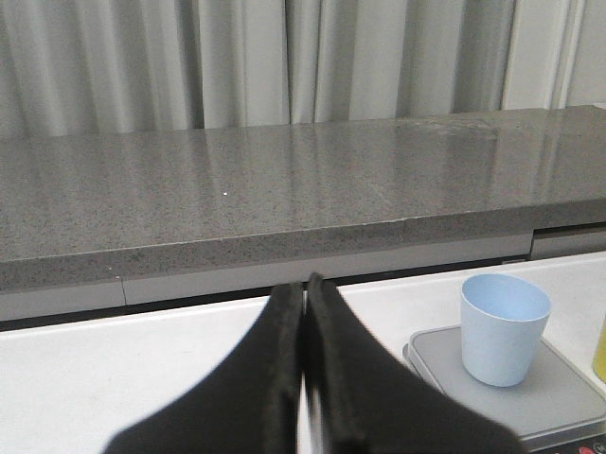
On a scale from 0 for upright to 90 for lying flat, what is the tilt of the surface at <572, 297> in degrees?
90
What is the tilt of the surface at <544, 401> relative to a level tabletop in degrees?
3
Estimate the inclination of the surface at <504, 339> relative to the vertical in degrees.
5
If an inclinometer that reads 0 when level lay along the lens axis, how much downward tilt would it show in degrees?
26
